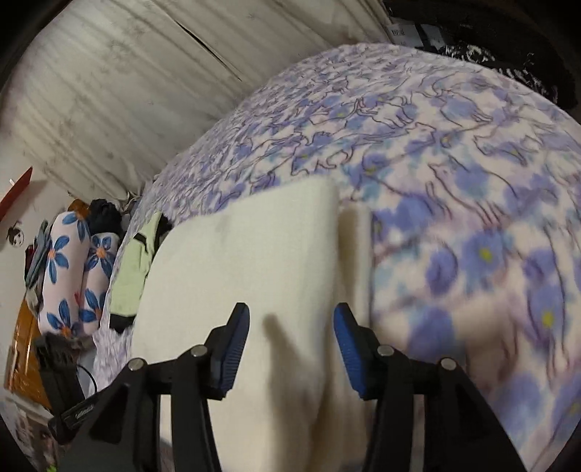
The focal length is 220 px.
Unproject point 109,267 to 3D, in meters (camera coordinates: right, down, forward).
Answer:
(-0.909, 0.088, 0.832)

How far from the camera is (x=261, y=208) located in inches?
8.43

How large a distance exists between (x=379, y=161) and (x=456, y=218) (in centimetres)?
12.3

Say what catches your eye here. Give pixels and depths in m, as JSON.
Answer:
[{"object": "garment", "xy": [254, 261], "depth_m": 0.185}]

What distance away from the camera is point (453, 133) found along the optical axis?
18.8 cm

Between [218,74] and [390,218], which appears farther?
[218,74]

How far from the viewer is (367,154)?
0.833 feet

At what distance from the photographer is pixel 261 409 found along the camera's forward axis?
4.54 inches

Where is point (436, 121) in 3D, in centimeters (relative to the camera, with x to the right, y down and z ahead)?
(19.2, -17.1, 21.1)

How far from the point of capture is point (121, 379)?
53 millimetres

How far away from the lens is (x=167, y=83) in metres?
0.839

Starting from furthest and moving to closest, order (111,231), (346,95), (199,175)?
1. (111,231)
2. (199,175)
3. (346,95)

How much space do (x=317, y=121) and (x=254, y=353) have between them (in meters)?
0.403

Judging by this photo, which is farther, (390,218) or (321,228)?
(390,218)

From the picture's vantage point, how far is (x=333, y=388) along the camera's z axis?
12.3 cm

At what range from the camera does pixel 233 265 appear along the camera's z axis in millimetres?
197

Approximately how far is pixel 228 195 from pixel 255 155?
0.363 feet

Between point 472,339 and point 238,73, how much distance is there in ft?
4.480
